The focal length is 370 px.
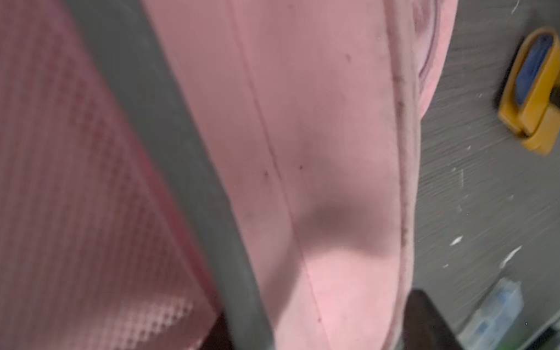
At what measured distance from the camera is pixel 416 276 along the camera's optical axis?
30.7cm

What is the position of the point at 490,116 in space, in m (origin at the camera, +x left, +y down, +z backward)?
(-0.176, -0.045, -0.284)

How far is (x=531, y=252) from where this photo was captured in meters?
0.407

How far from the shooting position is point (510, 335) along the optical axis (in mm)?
446

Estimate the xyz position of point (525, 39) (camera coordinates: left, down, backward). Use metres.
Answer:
(-0.205, -0.105, -0.272)

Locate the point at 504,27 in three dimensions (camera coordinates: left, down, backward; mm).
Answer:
(-177, -107, -256)

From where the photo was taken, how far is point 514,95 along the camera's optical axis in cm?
27.5

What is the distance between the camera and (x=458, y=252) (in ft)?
1.080

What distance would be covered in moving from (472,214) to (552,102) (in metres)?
0.111

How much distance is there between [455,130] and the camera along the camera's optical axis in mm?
268

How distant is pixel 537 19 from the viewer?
0.273 metres

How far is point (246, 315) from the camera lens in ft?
0.293

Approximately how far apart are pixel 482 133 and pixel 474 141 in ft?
0.041

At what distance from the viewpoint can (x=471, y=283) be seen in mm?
359
